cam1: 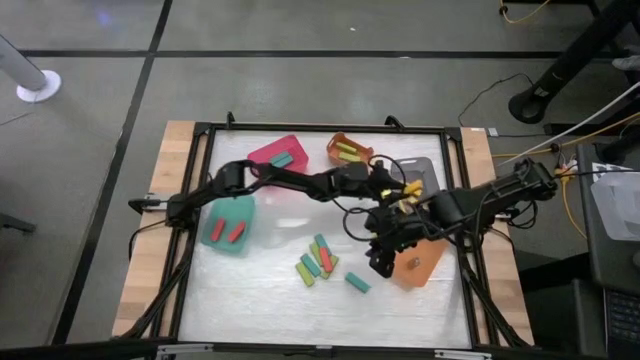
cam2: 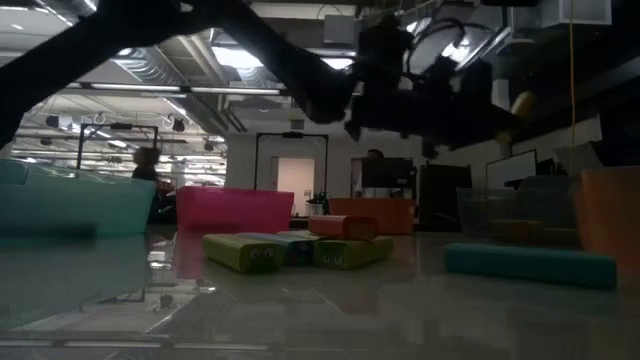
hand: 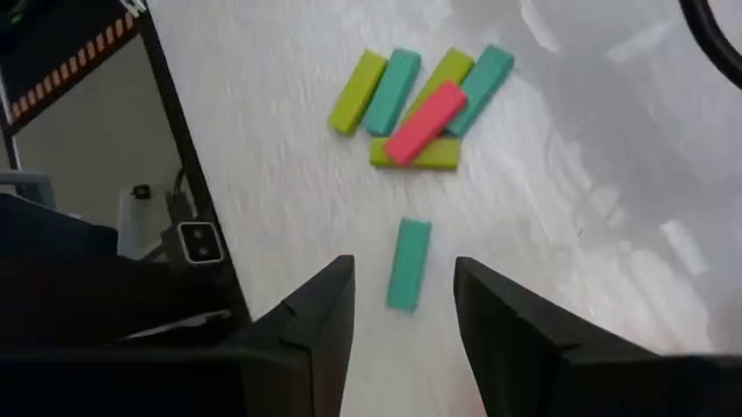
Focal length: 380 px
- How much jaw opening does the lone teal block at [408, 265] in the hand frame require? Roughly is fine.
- 26 mm
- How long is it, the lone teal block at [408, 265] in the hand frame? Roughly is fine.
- 77 mm
